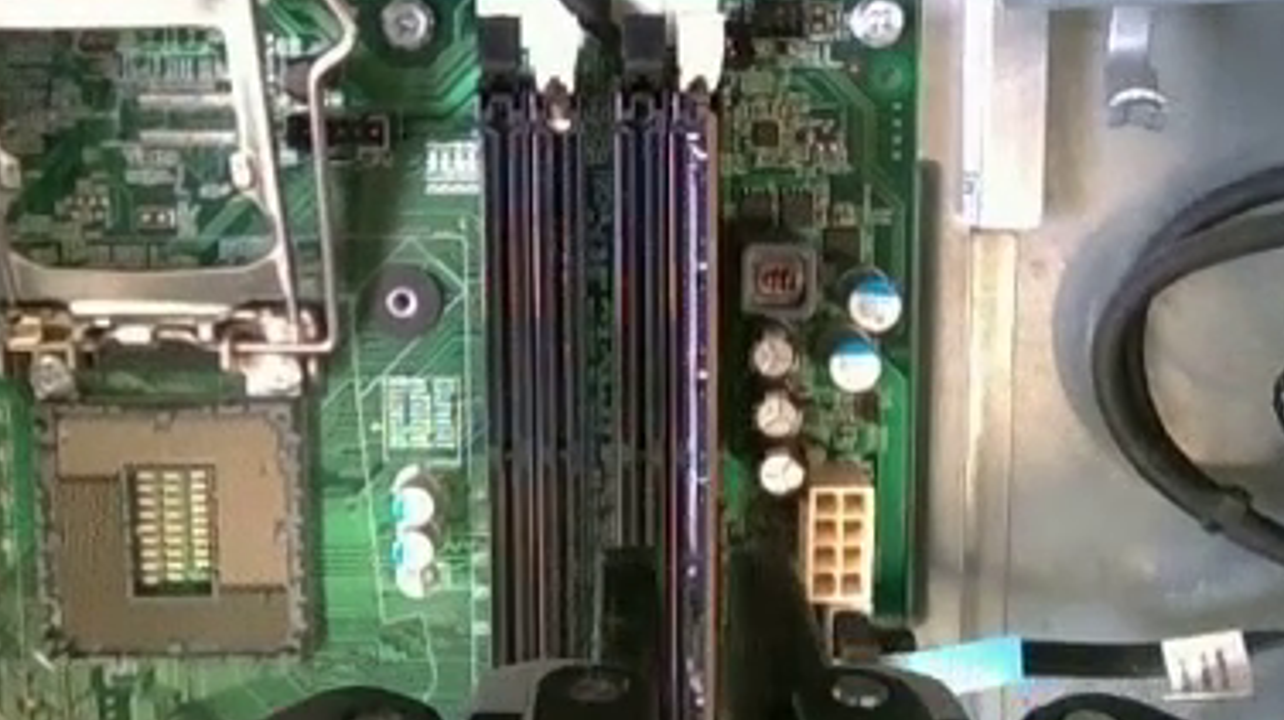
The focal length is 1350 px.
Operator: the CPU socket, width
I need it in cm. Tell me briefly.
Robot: Best guess: 4.0 centimeters.
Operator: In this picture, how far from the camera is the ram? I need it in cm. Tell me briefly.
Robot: The camera is 19.4 centimeters from the ram.
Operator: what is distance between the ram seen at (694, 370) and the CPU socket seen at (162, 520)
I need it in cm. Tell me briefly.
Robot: My estimate is 9.0 centimeters.
